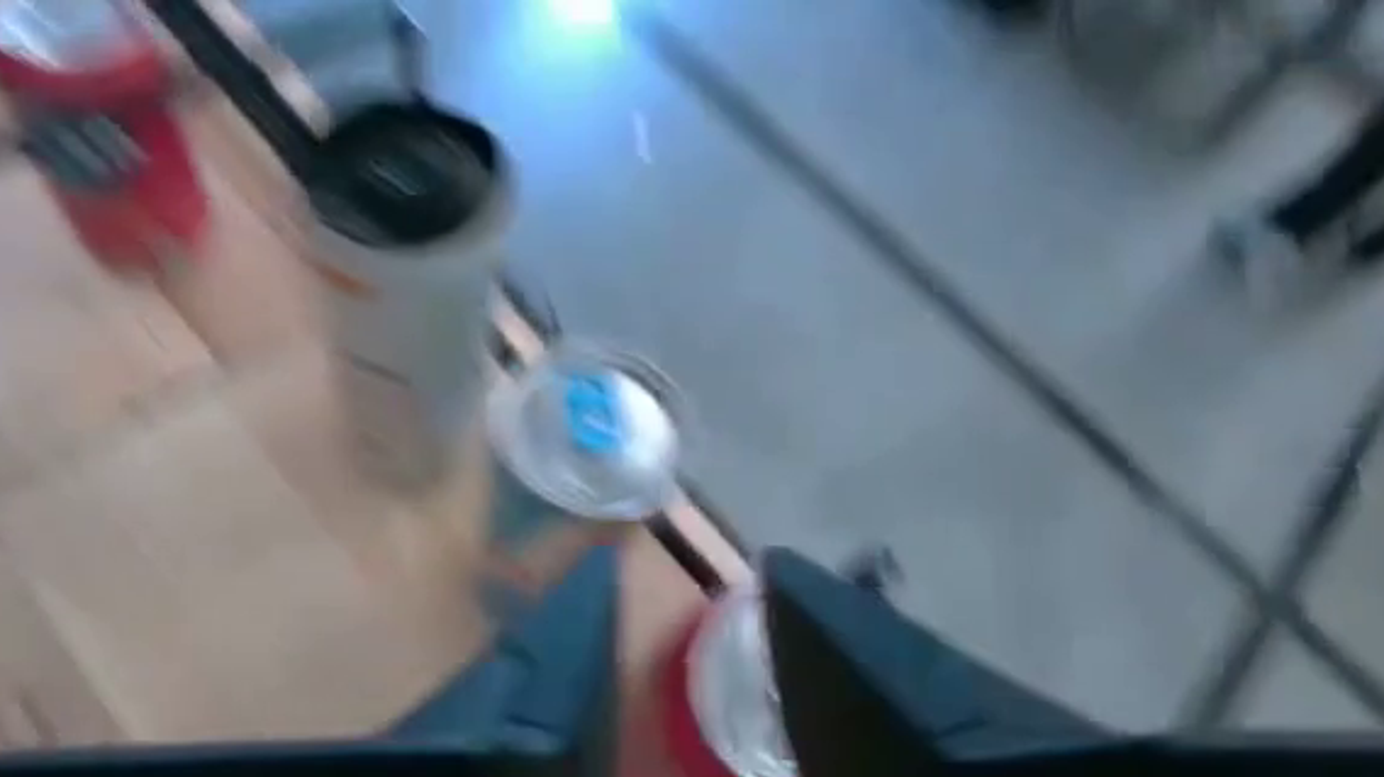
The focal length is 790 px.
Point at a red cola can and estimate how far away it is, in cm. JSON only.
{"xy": [67, 52], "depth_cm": 29.9}
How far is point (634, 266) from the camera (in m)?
1.603
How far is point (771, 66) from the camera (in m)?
2.032
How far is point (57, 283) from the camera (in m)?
0.386
